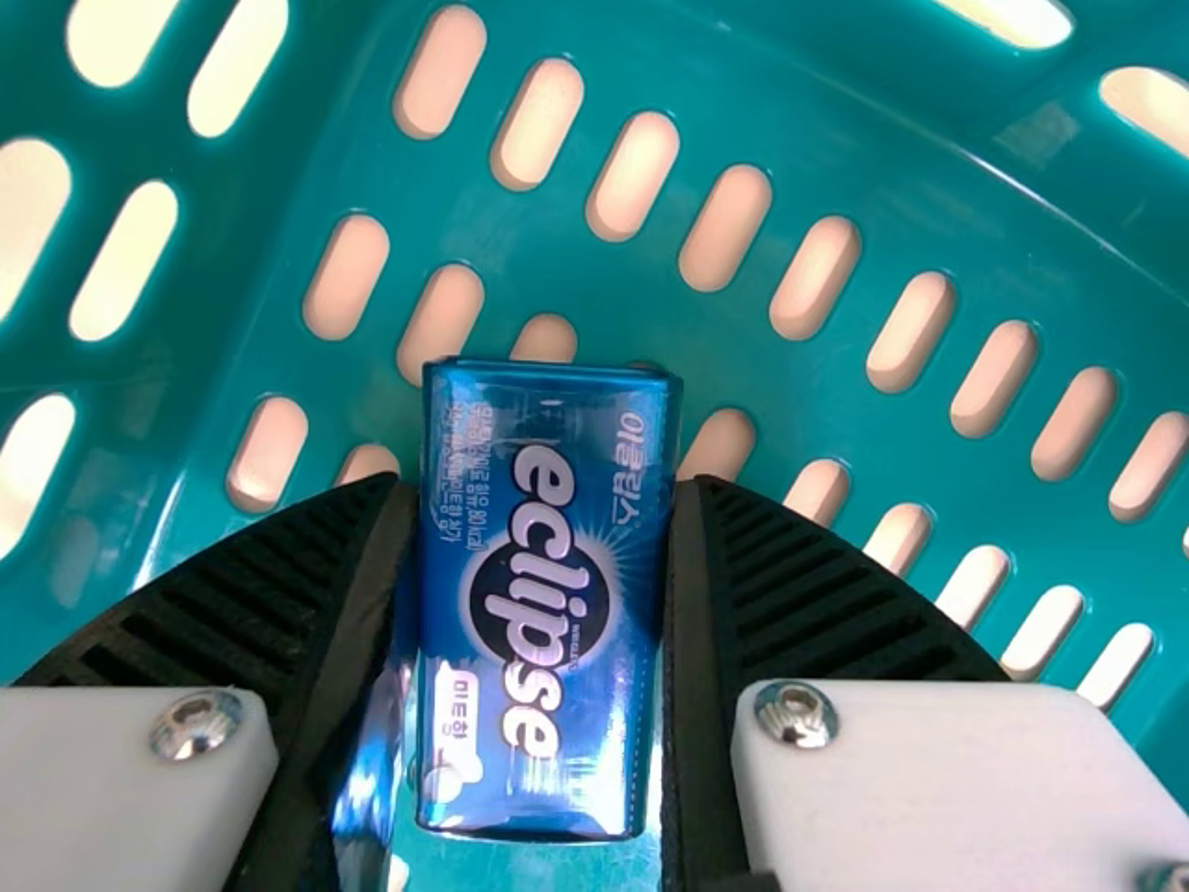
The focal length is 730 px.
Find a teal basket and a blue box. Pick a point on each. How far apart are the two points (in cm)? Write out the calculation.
Teal basket: pixel (262, 214), depth ≈ 11.3 cm
Blue box: pixel (547, 472), depth ≈ 10.8 cm
Gap across the image ≈ 6.0 cm
Depth gap = 11.3 − 10.8 = 0.5 cm
Distance = √(gap across the image² + depth gap²) = √(6.0² + 0.5²) = 6.0 cm
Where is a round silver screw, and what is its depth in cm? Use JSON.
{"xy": [195, 723], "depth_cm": 6.4}
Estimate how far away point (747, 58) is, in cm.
11.4
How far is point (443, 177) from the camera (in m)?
0.116
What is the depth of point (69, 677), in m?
0.075
